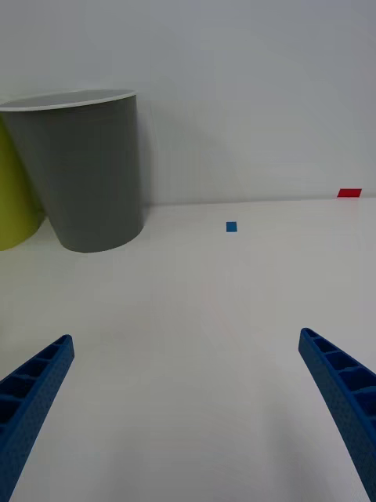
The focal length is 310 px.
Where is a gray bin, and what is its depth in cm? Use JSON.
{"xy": [86, 168], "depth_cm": 42.8}
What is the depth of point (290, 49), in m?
0.49
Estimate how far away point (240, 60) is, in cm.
50.1
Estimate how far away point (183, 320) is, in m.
0.37
